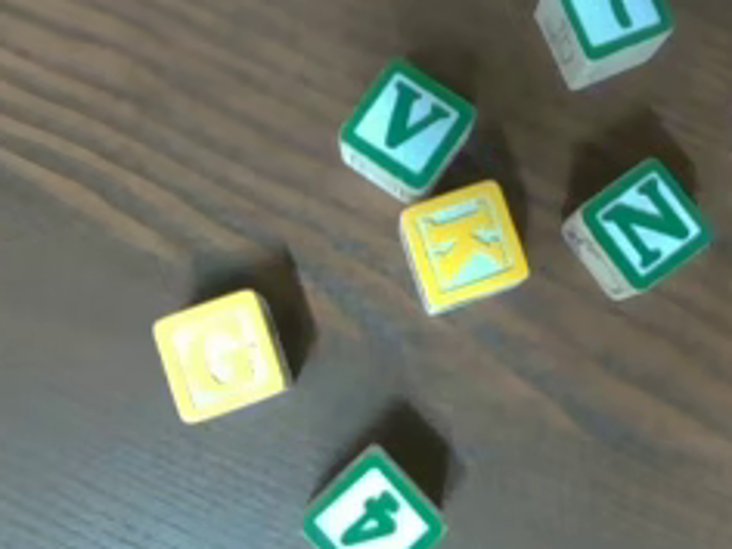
The camera is separated from pixel x=646, y=398 by 12.3 inches.
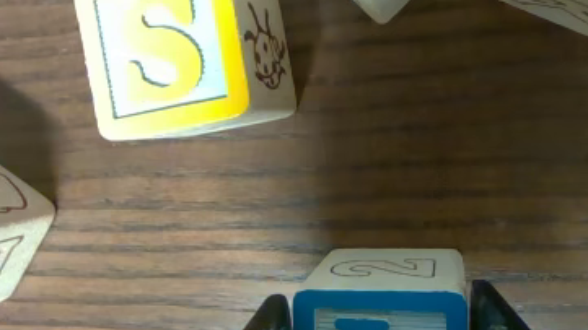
The camera is separated from pixel x=204, y=306 by 5.2 inches.
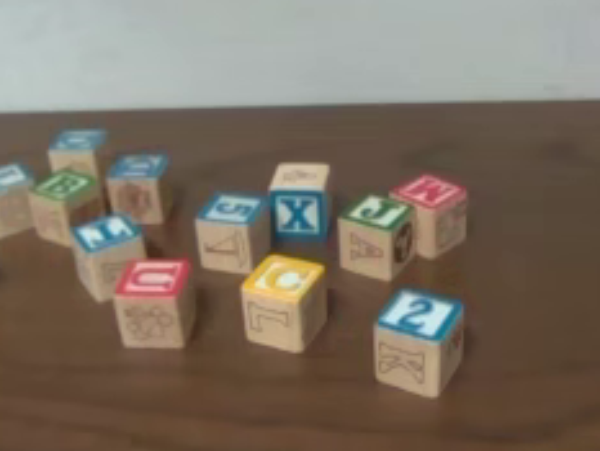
The camera is separated from pixel x=225, y=161 by 21.6 inches.
